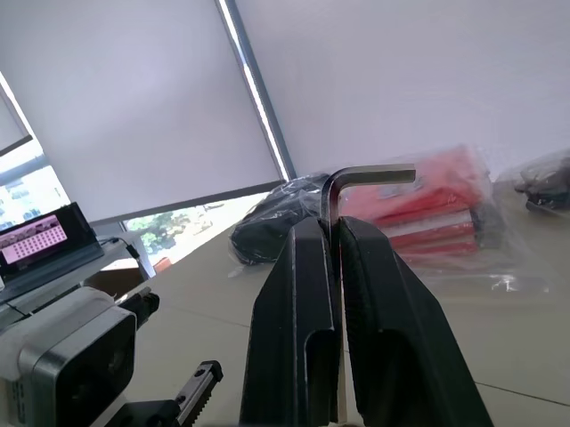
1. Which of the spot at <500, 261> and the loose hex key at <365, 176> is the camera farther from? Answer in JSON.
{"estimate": "spot at <500, 261>"}
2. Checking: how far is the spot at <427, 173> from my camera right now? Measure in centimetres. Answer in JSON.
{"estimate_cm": 46.0}
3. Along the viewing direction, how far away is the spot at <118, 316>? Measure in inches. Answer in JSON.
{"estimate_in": 6.1}
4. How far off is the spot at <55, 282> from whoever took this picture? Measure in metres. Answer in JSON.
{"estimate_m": 1.046}
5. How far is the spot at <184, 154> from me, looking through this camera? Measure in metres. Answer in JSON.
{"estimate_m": 1.107}
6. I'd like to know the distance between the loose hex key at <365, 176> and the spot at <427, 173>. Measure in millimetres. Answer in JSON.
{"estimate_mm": 398}
